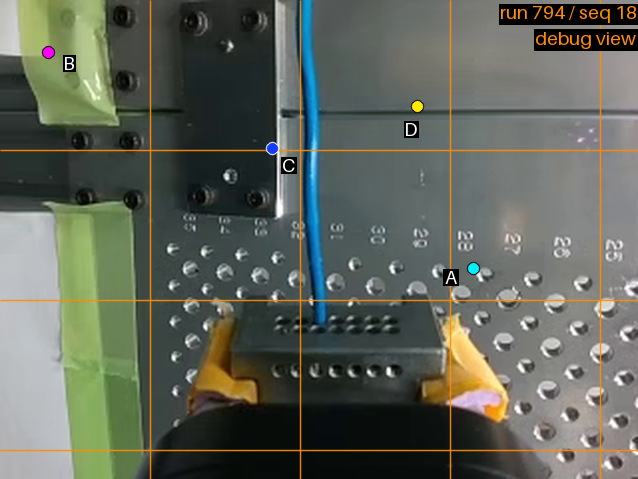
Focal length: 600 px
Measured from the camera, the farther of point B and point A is point B.
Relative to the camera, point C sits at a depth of 11 inches.
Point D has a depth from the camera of 10 inches.
